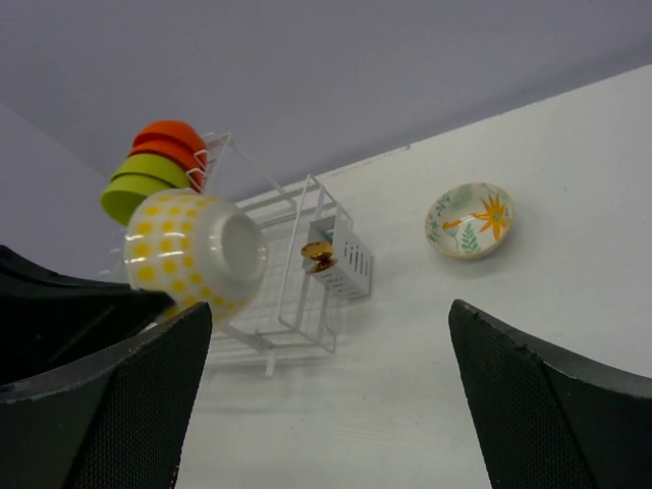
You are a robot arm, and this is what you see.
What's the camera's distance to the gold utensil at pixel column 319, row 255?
49.9 centimeters

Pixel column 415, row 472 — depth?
46.2 centimeters

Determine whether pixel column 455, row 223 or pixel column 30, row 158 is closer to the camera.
pixel column 455, row 223

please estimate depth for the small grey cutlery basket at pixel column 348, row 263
58.1 centimeters

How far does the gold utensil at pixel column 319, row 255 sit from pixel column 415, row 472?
27.8 centimeters

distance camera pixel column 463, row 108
72.0 centimeters

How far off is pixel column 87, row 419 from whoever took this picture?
7.3 centimeters

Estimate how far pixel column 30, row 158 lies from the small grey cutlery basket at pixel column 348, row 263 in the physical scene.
73.8 centimeters

